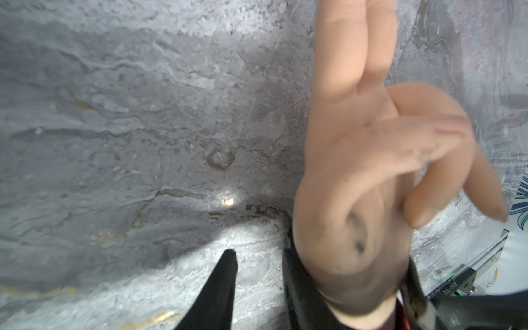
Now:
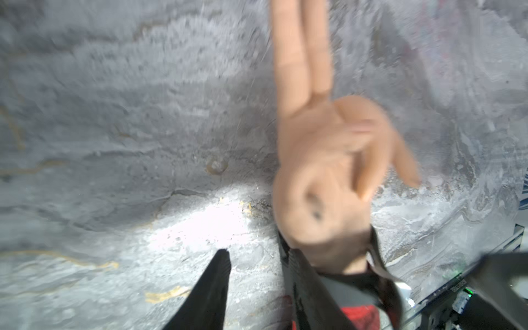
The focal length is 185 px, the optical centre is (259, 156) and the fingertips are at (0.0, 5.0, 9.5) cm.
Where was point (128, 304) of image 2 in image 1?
out of view
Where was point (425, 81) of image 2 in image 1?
[460, 74]
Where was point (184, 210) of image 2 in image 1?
[173, 216]
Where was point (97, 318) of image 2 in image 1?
out of view
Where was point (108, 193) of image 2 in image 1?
[57, 192]
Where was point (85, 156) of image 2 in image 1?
[15, 133]
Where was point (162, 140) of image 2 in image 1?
[143, 117]
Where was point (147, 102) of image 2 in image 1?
[121, 57]
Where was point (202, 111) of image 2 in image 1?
[204, 80]
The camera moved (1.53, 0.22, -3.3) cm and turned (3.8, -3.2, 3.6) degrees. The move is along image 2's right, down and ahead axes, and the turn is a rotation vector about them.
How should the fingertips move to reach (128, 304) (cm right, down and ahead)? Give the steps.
In image 1: out of view, so can't triangulate
Depth: about 12.0 cm
Right of the camera: about -8.5 cm
Down from the camera: about 9.0 cm
From the fingertips = (right, down, depth) - fingertips = (-8.5, 9.0, 12.0) - (0.0, 5.0, 9.5) = (-8.5, 4.0, 2.5) cm
Is that point where the fingertips would close? no
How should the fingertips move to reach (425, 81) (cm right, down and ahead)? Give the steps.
In image 1: (460, 74)
Lens distortion: small
Without the rotation = (460, 74) rotated by (-3.8, 3.2, -3.6) degrees = (472, 71)
Disparity in x = 472 - 425 = 47 px
Pixels from centre = 472 - 259 = 213 px
Depth = (focal length * move right - pixels from centre * move ahead) / disparity = (185 * 1.53 - 213 * (-3.3)) / 47 = (283.05 - (-702.9)) / 47 = 985.95 / 47 = 21.0 cm
Right of the camera: about 18.9 cm
Down from the camera: about -7.9 cm
From the fingertips = (right, down, depth) - fingertips = (18.9, -7.9, 21.0) - (0.0, 5.0, 9.5) = (18.9, -12.9, 11.5) cm
Is that point where the fingertips would close? no
